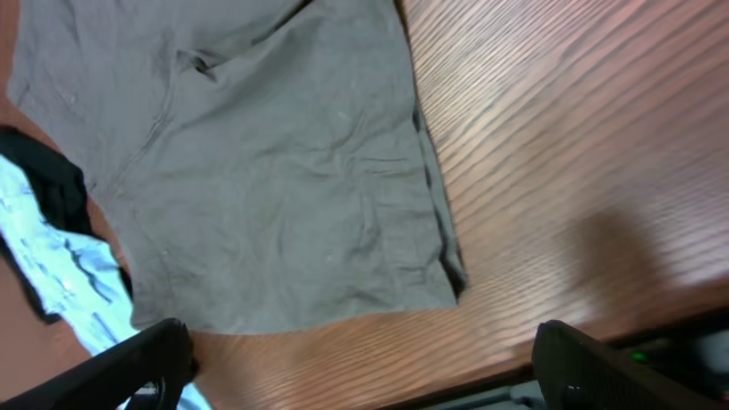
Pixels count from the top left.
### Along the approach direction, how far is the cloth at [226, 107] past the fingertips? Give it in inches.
It's 12.5 in.

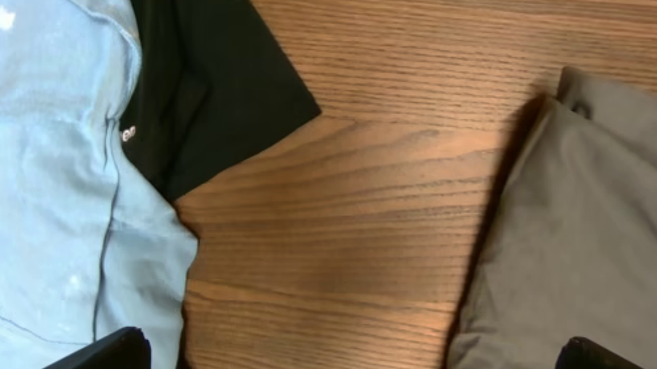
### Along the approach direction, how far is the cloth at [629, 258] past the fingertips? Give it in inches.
It's 6.9 in.

